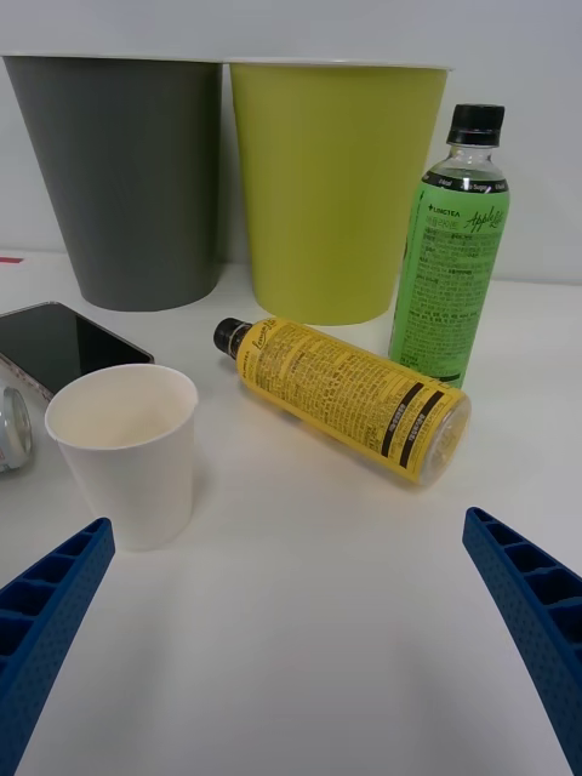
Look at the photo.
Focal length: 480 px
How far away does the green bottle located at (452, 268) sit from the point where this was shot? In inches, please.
The camera is 12.4 inches from the green bottle located at (452, 268).
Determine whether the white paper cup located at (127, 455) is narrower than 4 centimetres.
No
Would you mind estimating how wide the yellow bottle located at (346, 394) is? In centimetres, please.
6.2 centimetres, roughly.
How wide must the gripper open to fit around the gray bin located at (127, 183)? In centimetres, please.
I'd say 16.7 centimetres.
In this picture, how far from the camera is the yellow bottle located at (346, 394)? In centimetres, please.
The yellow bottle located at (346, 394) sits about 29.6 centimetres away.
